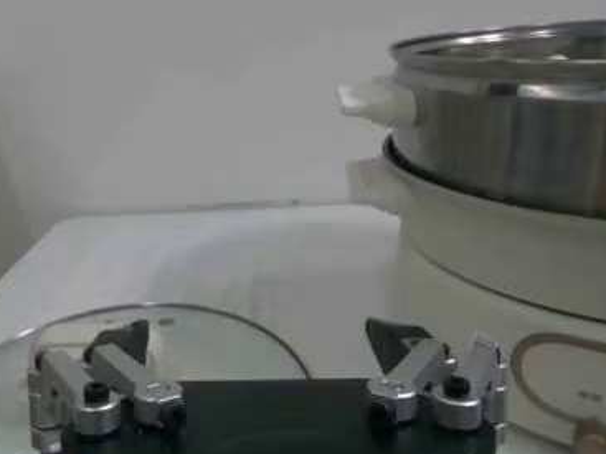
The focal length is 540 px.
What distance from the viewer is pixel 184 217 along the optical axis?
0.705 metres

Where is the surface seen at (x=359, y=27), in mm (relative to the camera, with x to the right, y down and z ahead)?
(66, -239, 652)

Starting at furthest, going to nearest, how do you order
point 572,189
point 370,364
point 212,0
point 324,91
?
point 324,91
point 212,0
point 370,364
point 572,189

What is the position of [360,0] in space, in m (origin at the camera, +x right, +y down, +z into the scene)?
(0.067, -0.266, 0.640)

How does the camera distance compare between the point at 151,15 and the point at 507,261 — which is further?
the point at 151,15

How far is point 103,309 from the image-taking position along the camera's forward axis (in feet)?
1.592

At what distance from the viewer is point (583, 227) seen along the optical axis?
0.896ft

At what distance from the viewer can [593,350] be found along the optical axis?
29.7 centimetres

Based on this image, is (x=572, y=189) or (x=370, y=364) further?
(x=370, y=364)

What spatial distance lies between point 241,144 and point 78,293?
28.8 centimetres

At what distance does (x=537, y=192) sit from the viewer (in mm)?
283

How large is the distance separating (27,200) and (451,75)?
622 mm

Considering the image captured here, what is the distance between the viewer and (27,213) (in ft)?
2.358

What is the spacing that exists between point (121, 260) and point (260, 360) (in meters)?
0.248

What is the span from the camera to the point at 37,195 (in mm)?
709

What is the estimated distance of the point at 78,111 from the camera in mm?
671

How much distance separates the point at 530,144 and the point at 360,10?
1.404 ft
